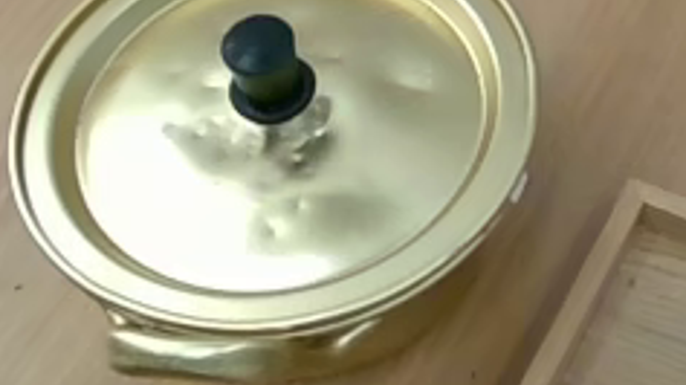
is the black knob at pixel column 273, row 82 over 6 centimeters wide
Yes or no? No
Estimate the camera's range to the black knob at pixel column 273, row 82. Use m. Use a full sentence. Looking through the camera, the black knob at pixel column 273, row 82 is about 0.345 meters away.
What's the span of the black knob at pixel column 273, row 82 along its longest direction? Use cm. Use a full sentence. Along its longest axis, the black knob at pixel column 273, row 82 measures 3.2 centimeters.
